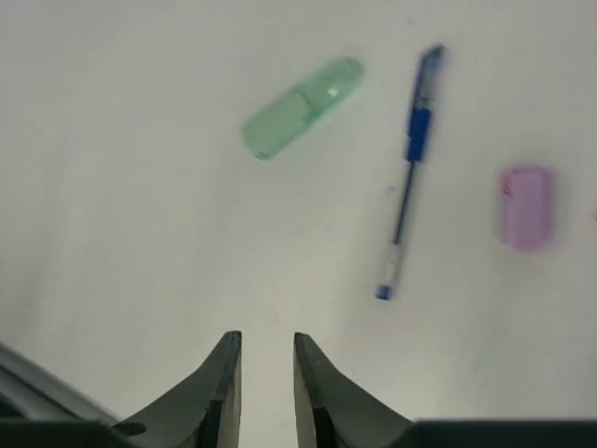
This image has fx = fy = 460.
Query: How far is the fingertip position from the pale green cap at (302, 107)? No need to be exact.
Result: 190 millimetres
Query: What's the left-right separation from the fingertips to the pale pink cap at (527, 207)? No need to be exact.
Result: 134 millimetres right
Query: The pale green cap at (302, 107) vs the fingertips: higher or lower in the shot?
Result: Higher
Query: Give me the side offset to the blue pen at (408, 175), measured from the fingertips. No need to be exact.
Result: 81 millimetres right
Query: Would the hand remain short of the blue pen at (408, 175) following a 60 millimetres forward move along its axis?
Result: Yes
